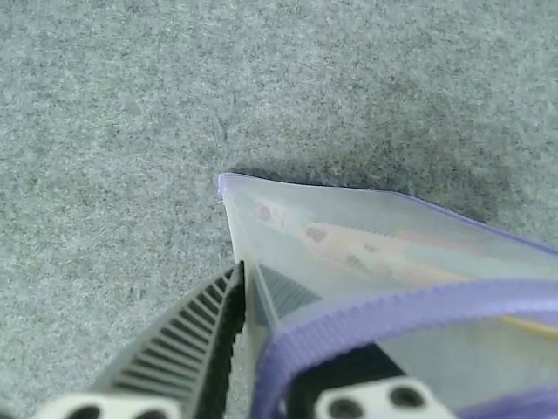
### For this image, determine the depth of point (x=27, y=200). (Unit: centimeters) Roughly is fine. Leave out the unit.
28

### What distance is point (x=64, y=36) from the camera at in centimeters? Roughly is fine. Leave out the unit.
29

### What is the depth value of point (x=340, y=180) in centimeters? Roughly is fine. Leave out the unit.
29

